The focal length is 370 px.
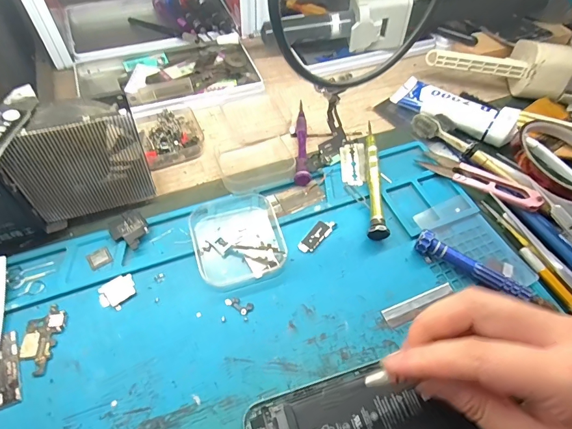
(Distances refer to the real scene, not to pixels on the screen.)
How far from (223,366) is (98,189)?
0.154 metres

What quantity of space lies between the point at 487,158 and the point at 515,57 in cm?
16.0

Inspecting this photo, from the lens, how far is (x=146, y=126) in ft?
1.117

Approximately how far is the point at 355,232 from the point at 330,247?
2.6 centimetres

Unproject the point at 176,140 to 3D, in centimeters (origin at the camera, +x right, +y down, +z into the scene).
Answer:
(-9.6, -6.5, 32.0)

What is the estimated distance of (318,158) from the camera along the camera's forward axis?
31.5 cm

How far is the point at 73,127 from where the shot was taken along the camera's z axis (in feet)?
0.722

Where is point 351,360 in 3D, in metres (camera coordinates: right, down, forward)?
(0.042, 0.093, 0.234)

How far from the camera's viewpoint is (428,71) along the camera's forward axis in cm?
41.4

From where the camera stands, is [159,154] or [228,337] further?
[159,154]

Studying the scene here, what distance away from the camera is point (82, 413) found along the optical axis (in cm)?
20.9

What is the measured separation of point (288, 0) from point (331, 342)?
1.294 feet

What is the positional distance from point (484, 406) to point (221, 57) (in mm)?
387

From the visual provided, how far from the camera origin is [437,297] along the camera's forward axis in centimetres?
25.8

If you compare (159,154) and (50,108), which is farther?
(159,154)

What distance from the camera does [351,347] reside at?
0.239m

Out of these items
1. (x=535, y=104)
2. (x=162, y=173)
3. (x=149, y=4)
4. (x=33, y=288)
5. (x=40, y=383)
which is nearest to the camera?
(x=40, y=383)

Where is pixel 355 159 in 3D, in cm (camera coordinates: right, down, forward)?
(6.1, -4.9, 32.3)

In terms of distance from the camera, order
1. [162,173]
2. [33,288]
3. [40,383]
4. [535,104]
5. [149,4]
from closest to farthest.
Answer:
[40,383] → [33,288] → [162,173] → [535,104] → [149,4]

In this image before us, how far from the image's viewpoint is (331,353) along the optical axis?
0.773 ft

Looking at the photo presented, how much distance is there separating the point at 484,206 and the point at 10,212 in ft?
1.157

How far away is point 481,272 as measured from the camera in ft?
0.852
